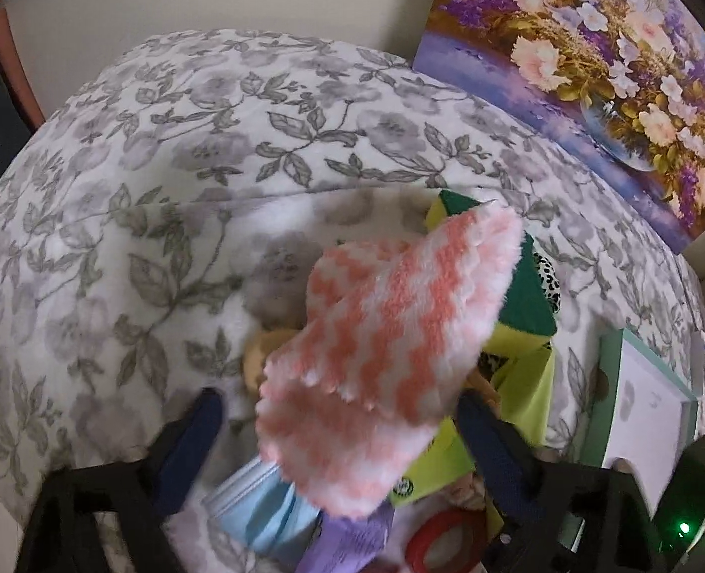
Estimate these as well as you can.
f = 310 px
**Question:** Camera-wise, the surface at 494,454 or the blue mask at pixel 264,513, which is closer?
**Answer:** The surface at 494,454, by the look of it.

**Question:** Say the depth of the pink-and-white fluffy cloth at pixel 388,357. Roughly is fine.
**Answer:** 11 cm.

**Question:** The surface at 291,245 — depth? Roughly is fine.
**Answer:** The camera is 21 cm from the surface at 291,245.

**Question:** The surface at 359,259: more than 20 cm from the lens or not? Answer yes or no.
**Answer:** No.

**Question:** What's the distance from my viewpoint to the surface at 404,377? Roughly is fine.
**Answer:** Roughly 10 cm from the viewpoint.

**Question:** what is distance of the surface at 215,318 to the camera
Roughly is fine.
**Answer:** About 18 cm from the camera.

